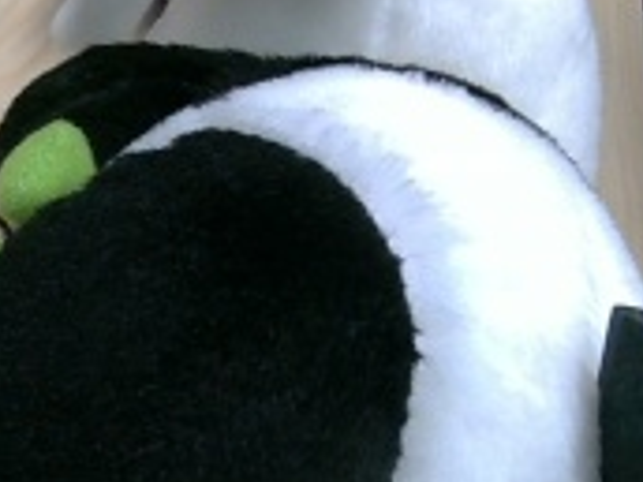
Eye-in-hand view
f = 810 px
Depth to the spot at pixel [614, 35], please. The spot at pixel [614, 35] appears at a camera distance of 0.40m.
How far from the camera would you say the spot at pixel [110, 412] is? Judging by eye, the spot at pixel [110, 412] is 0.08m from the camera.
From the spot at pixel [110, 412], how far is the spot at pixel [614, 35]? In the real scene, the spot at pixel [110, 412] and the spot at pixel [614, 35] are separated by 0.37m, point to point.
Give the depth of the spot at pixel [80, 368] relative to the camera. The camera sees the spot at pixel [80, 368] at a depth of 0.08m.
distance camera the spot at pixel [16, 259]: The range from the camera to the spot at pixel [16, 259] is 0.09m.
